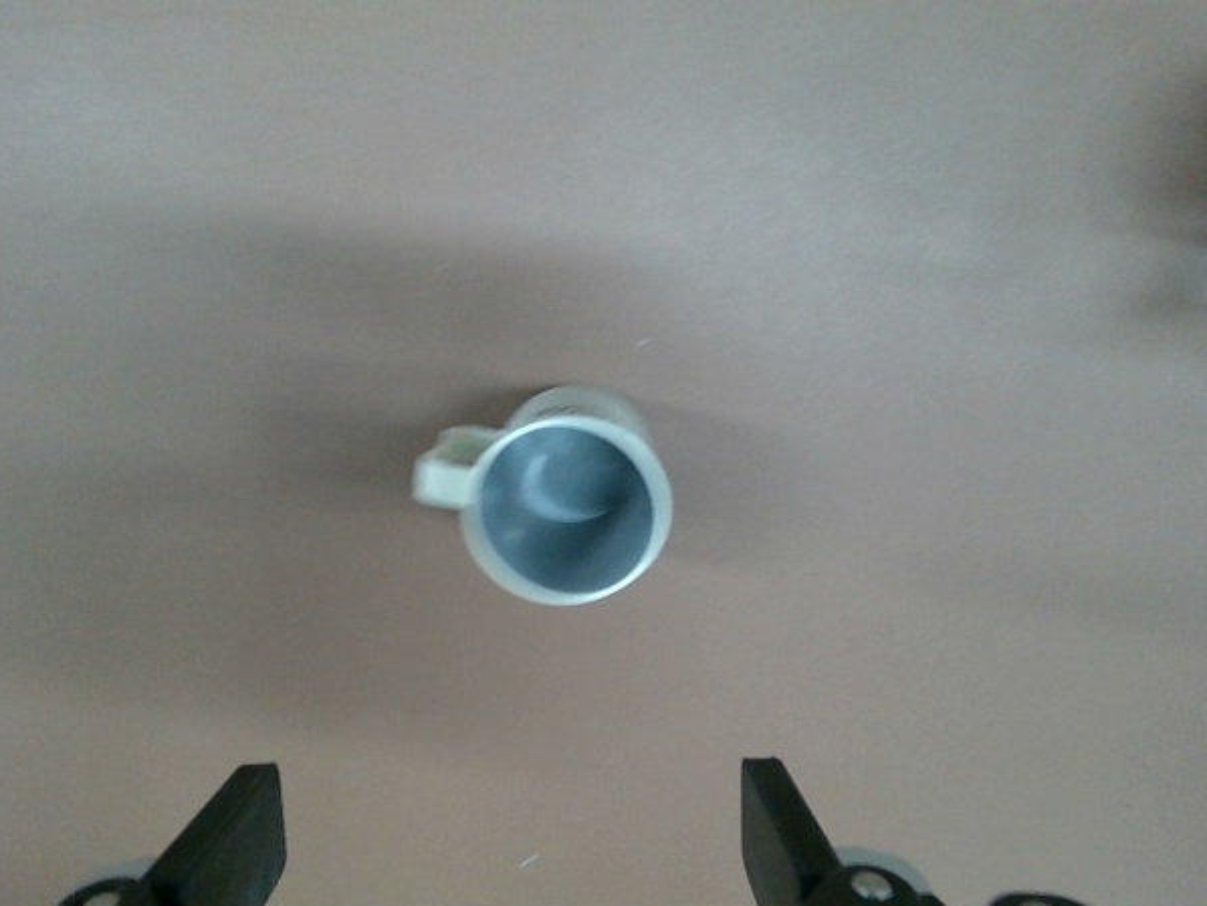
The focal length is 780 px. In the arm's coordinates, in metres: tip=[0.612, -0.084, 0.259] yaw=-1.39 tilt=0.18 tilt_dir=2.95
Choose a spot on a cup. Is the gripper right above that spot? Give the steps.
Cup: pixel (558, 493)
Going straight down, the gripper lands at: (573, 459)
Gap right in the image ≈ -0.009 m
Gap up in the image ≈ -0.020 m
Image right, in the arm's axes = (cos(yaw), sin(yaw)) = (cos(-1.39), sin(-1.39)) = (0.180, -0.984)
Image up, in the arm's axes = (-sin(yaw), cos(yaw)) = (0.984, 0.180)
Move = gap right × image right + gap up × image up = -0.009 × (0.180, -0.984) + (-0.020) × (0.984, 0.180) = (-0.021, 0.005) m
Goal = tip + move = (0.612, -0.084) + (-0.021, 0.005) = (0.591, -0.079) m
Length of the move = √((-0.021)² + 0.005²) = 0.022 m
Lined up (within 0.02 m)? 0.022 ≥ 0.02, so no
